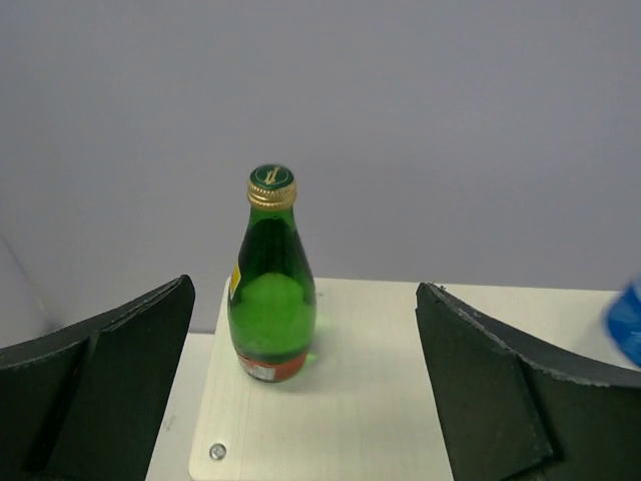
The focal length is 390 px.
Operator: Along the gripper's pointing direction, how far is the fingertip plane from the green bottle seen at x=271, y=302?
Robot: 6.0 cm
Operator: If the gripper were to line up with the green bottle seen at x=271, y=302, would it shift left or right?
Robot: Left
